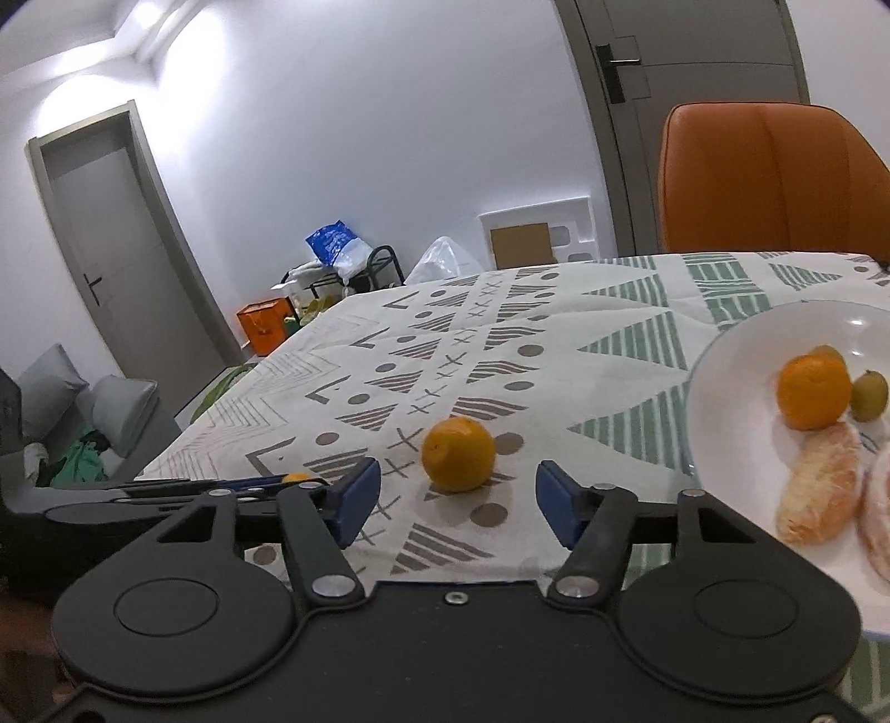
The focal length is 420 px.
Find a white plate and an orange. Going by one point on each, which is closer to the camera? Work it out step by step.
White plate: pixel (740, 447), depth ~ 15.9 cm
Orange: pixel (459, 447), depth ~ 20.1 cm
Depths: 15.9 < 20.1
Answer: white plate
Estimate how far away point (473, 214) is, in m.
1.66
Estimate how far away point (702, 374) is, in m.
0.18
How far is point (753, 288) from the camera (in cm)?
27.0
